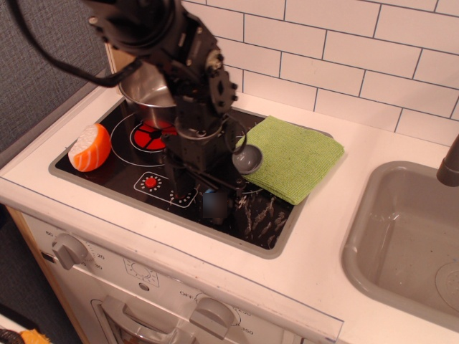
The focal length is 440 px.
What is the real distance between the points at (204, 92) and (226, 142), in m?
0.067
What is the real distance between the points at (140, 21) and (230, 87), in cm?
13.3
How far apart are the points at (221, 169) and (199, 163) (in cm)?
2.1
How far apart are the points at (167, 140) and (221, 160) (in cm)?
6.0
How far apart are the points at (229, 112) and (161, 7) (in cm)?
15.5
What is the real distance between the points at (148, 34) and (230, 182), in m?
0.170
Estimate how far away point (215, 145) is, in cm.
38.7
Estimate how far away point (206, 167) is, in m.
0.394
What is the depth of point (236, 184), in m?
0.383
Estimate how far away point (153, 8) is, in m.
0.239
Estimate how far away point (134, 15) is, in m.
0.228
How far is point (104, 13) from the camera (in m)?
0.238
